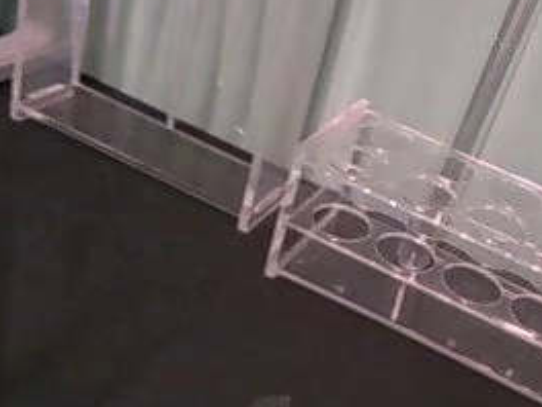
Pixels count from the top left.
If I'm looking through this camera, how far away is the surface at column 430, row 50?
Approximately 41 cm
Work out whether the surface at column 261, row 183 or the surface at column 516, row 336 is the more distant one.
The surface at column 261, row 183
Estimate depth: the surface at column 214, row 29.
Approximately 47 cm
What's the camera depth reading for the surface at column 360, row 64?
Approximately 44 cm
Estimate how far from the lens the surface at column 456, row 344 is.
Approximately 38 cm
